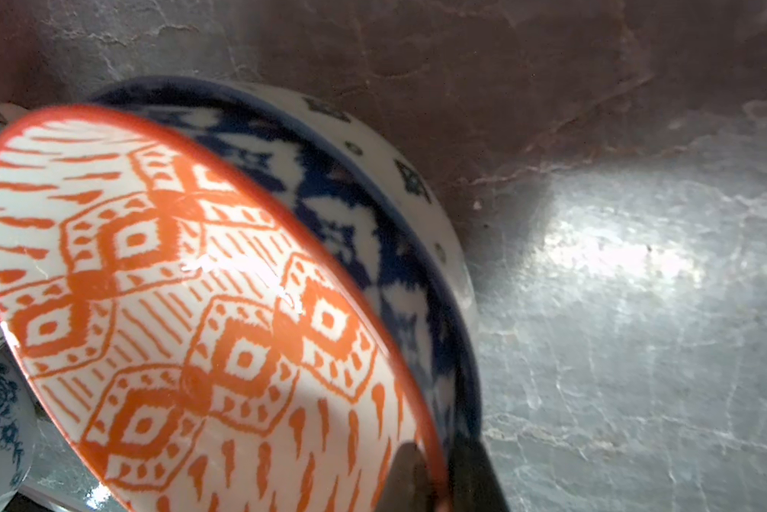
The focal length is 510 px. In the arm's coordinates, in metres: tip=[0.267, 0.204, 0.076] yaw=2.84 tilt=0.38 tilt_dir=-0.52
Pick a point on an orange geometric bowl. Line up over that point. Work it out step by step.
Orange geometric bowl: at (216, 371)
Going straight down, the gripper lands at: (518, 282)
Offset right in the image: about -0.074 m
Offset up in the image: about -0.019 m
Image right, in the arm's axes = (cos(yaw), sin(yaw)) = (cos(2.84), sin(2.84)) = (-0.955, 0.297)
Image up, in the arm's axes = (-sin(yaw), cos(yaw)) = (-0.297, -0.955)
Move = offset right * image right + offset up * image up = -0.074 * (-0.955, 0.297) + (-0.019) * (-0.297, -0.955) = (0.076, -0.004) m
Target = tip + move = (0.267, 0.204) + (0.076, -0.004) = (0.343, 0.200) m
Distance to move = sqrt(0.076^2 + (-0.004)^2) = 0.076 m
Lined up before moving (within 0.02 m)? 0.076 >= 0.02, so no
